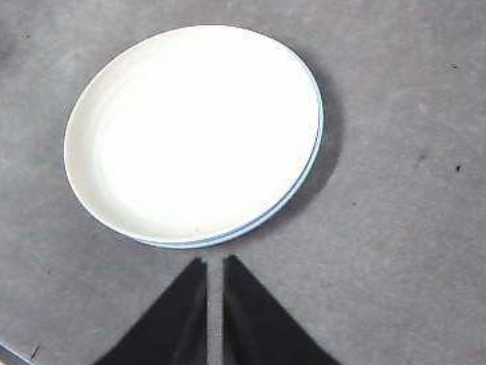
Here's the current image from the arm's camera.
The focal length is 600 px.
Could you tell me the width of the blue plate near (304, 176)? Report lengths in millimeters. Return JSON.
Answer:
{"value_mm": 211}
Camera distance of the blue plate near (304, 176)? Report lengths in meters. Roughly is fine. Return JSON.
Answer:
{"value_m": 0.44}
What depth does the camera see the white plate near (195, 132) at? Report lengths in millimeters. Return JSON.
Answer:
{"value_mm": 490}
